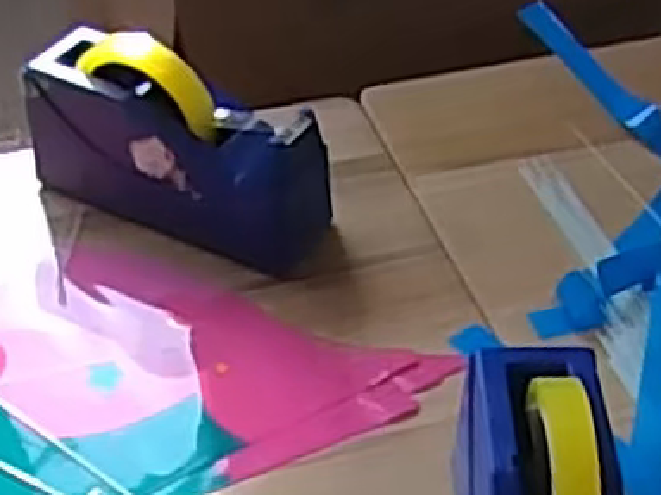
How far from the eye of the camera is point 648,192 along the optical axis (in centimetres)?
84.5

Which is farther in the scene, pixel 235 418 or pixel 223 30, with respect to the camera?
pixel 223 30

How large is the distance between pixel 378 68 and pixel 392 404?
0.55 meters

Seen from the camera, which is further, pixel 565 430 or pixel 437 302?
pixel 437 302

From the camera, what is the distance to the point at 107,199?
82.6 centimetres

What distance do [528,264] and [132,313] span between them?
26.0 cm

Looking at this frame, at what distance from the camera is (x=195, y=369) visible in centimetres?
72.9

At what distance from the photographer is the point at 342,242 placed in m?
0.81

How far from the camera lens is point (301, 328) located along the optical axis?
749 millimetres

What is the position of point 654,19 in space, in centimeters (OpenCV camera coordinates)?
(38.5, -27.1, 140.7)

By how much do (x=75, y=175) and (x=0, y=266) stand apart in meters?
0.08

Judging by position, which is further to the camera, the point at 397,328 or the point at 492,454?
the point at 397,328

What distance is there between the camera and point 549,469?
0.54m

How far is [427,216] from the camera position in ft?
2.73

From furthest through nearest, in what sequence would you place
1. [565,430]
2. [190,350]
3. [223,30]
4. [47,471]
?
[223,30]
[190,350]
[47,471]
[565,430]

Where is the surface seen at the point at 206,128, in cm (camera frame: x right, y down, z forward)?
(-8.0, -7.7, 77.6)

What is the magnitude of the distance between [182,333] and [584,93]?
379mm

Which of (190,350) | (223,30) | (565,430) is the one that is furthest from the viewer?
(223,30)

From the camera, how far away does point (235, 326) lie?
0.75 metres

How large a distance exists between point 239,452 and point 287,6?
55.1cm

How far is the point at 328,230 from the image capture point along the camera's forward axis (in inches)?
32.06

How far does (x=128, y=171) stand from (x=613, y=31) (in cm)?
75.0

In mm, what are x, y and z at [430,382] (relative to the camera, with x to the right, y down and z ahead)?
(60, 81, 716)
